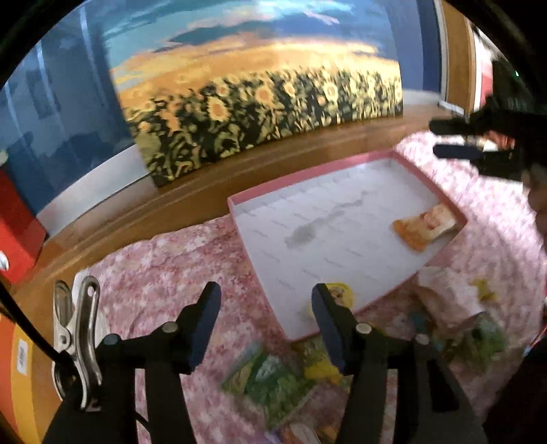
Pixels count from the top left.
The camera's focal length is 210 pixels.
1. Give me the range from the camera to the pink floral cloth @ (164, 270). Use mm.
about 224mm
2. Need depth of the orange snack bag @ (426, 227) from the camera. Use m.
about 0.192m
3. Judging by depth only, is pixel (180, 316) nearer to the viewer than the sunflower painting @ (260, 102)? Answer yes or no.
yes
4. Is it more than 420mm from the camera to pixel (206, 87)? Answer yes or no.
no
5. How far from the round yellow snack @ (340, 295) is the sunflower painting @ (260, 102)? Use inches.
about 9.4in
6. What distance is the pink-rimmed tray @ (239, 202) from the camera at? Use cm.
about 24.9cm
